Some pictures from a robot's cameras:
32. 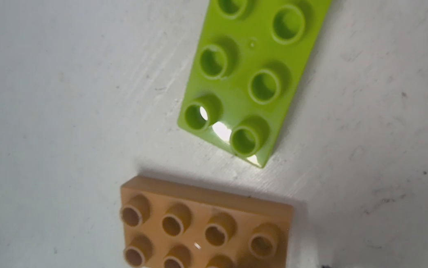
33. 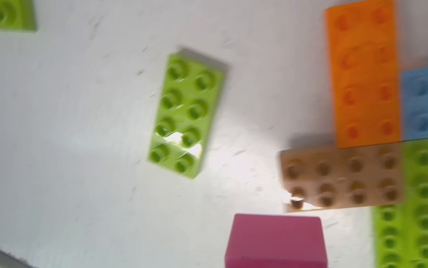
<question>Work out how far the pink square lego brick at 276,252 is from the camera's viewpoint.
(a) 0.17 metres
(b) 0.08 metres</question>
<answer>(b) 0.08 metres</answer>
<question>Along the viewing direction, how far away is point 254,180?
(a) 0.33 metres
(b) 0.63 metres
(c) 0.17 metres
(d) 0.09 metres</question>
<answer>(c) 0.17 metres</answer>
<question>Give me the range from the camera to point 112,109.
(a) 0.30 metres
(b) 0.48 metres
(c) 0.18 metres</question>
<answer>(c) 0.18 metres</answer>
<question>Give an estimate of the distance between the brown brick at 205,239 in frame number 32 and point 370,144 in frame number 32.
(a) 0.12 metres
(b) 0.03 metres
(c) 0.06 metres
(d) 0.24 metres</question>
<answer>(c) 0.06 metres</answer>
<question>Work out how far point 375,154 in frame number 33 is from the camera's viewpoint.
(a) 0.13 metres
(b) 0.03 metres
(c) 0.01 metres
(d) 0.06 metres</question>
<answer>(a) 0.13 metres</answer>
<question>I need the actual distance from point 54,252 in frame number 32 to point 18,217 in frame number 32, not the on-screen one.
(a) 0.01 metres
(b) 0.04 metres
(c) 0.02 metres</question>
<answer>(c) 0.02 metres</answer>
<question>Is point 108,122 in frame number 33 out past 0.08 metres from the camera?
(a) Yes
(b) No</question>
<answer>(a) Yes</answer>
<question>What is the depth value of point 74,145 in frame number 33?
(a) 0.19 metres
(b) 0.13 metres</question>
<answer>(a) 0.19 metres</answer>
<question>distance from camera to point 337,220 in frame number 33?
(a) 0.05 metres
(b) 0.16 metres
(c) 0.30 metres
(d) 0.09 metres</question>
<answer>(b) 0.16 metres</answer>
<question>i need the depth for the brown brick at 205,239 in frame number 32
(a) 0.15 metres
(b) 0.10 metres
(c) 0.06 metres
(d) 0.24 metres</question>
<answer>(b) 0.10 metres</answer>
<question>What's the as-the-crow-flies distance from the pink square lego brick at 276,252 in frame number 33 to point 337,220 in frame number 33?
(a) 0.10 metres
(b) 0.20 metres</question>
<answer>(a) 0.10 metres</answer>
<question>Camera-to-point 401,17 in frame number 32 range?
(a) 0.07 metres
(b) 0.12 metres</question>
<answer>(a) 0.07 metres</answer>
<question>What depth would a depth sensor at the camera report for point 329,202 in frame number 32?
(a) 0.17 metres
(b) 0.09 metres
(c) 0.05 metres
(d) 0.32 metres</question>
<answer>(b) 0.09 metres</answer>
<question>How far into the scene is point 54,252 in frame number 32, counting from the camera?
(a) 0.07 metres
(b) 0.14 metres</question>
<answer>(b) 0.14 metres</answer>
